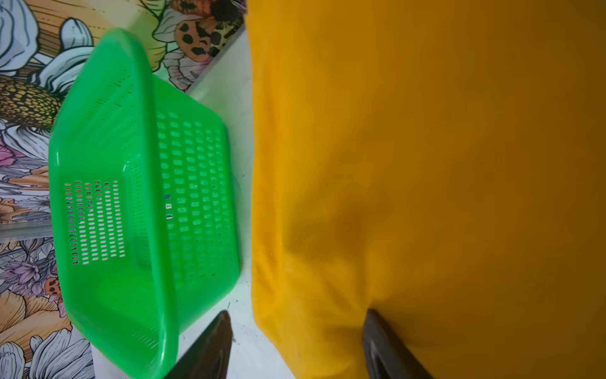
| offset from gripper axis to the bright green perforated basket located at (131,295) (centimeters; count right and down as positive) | (-23.2, 15.9) |
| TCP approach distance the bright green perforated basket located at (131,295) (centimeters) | 15.2 |
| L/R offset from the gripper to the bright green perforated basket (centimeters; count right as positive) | -23.2 |
